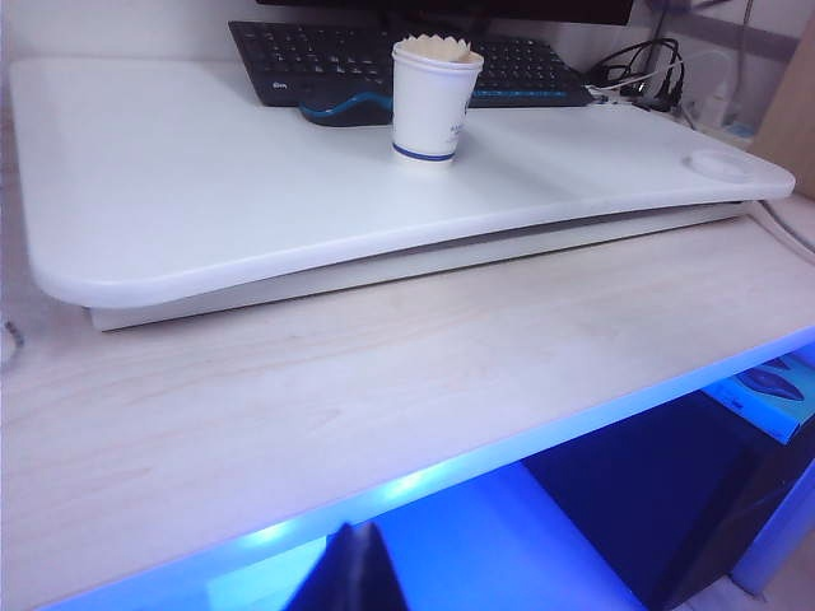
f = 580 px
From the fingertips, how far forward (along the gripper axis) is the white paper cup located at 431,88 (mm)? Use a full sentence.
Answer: Counting only the direction the gripper points, the white paper cup located at 431,88 is ahead of the jaw tips by 417 millimeters.
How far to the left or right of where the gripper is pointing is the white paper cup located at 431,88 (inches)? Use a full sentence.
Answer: Measured left/right from the fingertips, the white paper cup located at 431,88 sits 0.6 inches right.
